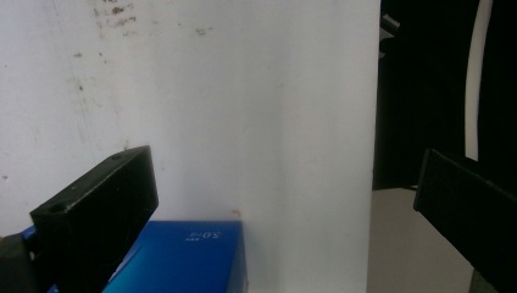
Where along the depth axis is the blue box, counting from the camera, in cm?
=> 24.0 centimeters
